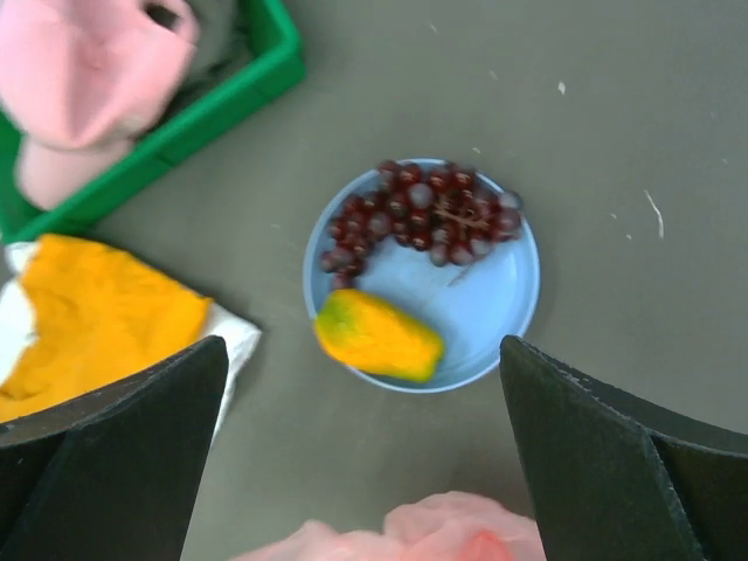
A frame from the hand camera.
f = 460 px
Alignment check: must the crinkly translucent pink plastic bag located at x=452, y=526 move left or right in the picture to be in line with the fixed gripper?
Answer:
left
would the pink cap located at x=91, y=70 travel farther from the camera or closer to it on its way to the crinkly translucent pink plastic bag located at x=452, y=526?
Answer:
closer
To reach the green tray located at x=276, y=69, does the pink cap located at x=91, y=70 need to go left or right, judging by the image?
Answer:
right
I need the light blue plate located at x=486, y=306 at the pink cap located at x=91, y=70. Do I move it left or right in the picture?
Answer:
left
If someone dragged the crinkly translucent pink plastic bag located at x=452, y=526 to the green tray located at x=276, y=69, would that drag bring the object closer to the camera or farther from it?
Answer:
farther
